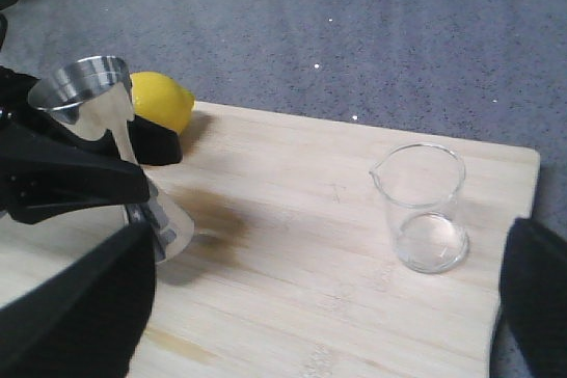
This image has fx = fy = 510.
Operator: The jigger at x=86, y=97: left or right of the hand?
Robot: left
Operator: How far is the jigger at x=86, y=97 beyond where the jaws currently end, along the gripper axis?
Robot: 15.2 centimetres
